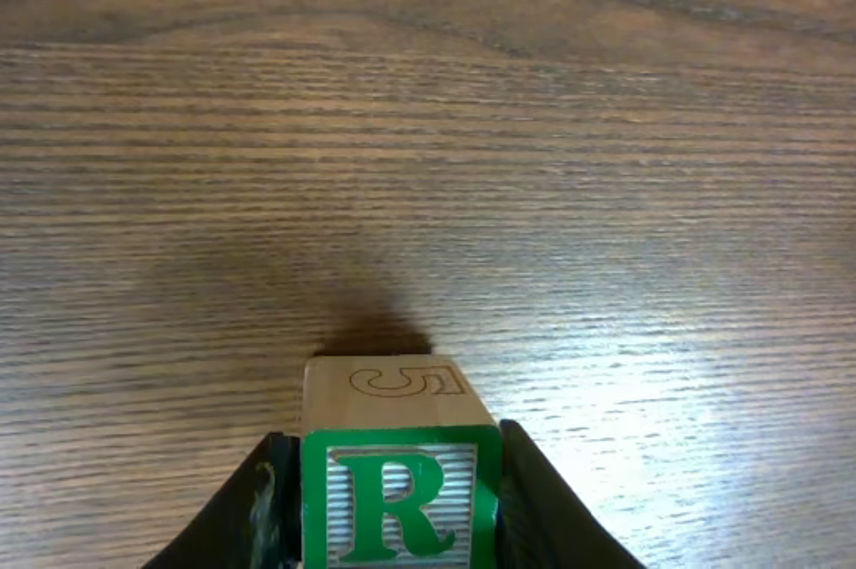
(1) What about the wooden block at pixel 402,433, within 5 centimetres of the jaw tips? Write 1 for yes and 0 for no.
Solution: 1
